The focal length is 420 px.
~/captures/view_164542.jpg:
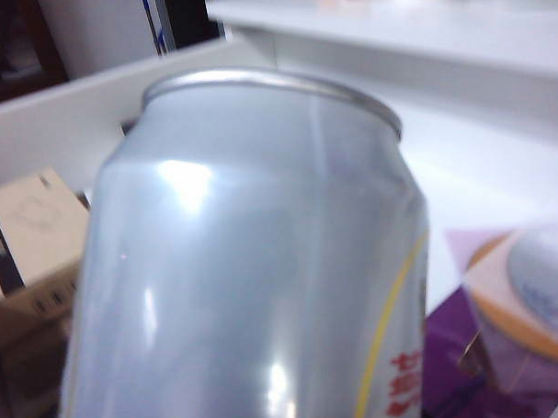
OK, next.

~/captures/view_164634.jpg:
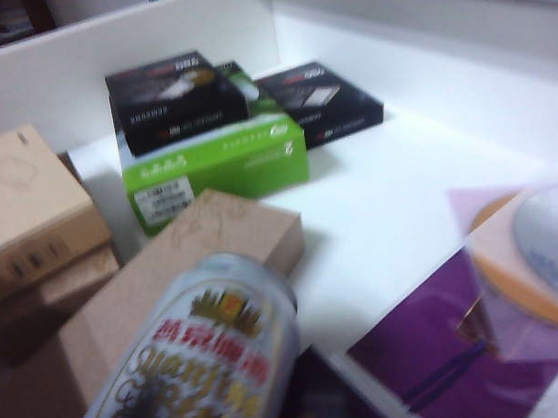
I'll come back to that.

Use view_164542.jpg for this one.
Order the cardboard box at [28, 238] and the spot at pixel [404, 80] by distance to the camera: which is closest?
The cardboard box at [28, 238].

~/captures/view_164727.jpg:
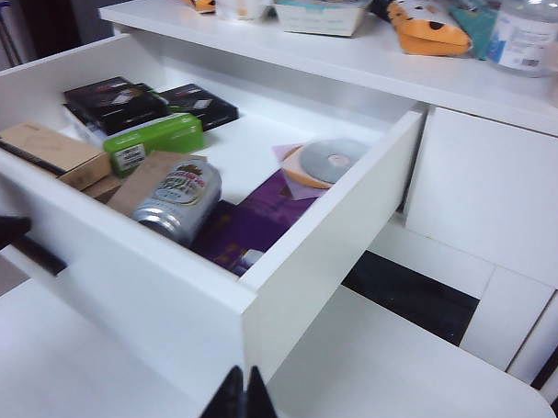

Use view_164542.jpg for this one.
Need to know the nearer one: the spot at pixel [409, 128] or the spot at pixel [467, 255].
The spot at pixel [467, 255].

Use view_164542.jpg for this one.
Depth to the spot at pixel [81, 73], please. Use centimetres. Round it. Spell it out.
One hundred eighty-seven centimetres.

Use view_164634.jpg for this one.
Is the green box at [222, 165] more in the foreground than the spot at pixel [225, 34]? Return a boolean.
True

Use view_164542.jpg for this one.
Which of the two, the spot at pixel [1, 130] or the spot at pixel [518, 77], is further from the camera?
The spot at pixel [1, 130].

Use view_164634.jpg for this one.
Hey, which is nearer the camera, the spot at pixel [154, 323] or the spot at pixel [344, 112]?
The spot at pixel [154, 323].

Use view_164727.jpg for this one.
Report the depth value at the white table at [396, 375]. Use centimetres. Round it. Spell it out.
Fifty-five centimetres.

